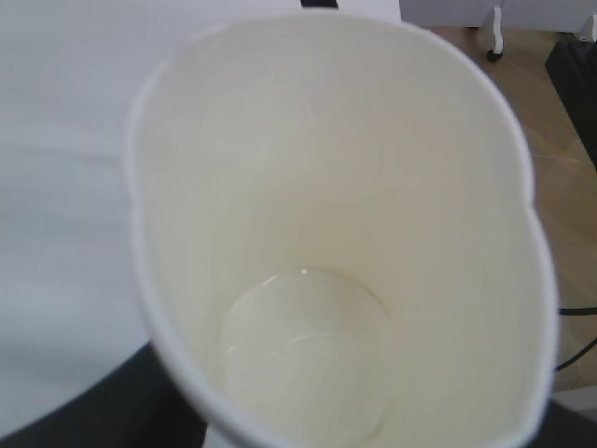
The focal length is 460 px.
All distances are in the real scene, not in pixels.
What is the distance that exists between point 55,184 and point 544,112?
68.79 inches

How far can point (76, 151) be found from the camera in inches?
12.09

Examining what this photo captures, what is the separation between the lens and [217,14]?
431 millimetres

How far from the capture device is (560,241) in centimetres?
130.1

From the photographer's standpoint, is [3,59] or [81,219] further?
[3,59]

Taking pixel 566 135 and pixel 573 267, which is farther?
pixel 566 135

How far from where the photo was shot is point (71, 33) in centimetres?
38.7

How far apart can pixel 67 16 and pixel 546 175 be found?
1.446 m

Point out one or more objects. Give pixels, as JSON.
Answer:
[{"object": "cup", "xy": [326, 214]}]

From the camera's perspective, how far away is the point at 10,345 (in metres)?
0.223

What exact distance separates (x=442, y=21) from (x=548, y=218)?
1.035 meters

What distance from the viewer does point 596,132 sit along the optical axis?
1.055 feet

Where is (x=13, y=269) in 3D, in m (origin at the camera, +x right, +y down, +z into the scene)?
(-0.153, 0.033, 0.249)

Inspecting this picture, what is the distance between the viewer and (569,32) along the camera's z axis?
2009 millimetres

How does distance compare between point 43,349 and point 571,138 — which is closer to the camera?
point 43,349

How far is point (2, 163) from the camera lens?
0.293 meters

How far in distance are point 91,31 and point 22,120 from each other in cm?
11.7

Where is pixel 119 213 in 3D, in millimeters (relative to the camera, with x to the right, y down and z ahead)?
(-109, 3, 281)
